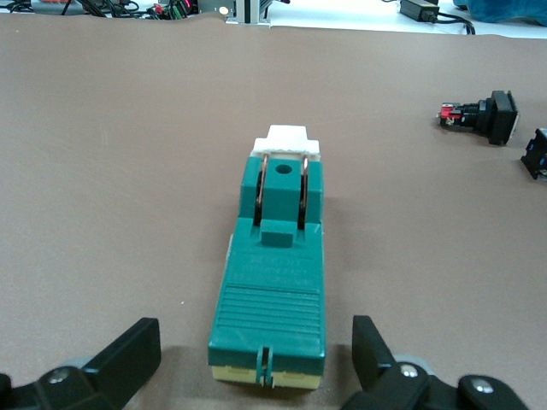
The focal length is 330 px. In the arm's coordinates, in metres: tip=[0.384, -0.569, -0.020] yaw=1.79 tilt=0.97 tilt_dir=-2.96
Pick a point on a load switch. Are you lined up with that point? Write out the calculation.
Load switch: at (271, 282)
Spot straight below the gripper: (255, 333)
Error right in the image ≈ 0.006 m
Error up in the image ≈ 0.001 m
Image right, in the arm's axes = (cos(yaw), sin(yaw)) = (cos(1.79), sin(1.79)) = (-0.217, 0.976)
Image up, in the arm's axes = (-sin(yaw), cos(yaw)) = (-0.976, -0.217)
Move = error right × image right + error up × image up = 0.006 × (-0.217, 0.976) + 0.001 × (-0.976, -0.217) = (-0.002, 0.006) m
New position = tip + move = (0.384, -0.569) + (-0.002, 0.006) = (0.382, -0.563) m
Length of the move = √((-0.002)² + 0.006²) = 0.006 m
Lined up (within 0.02 m)? 0.006 < 0.02, so yes
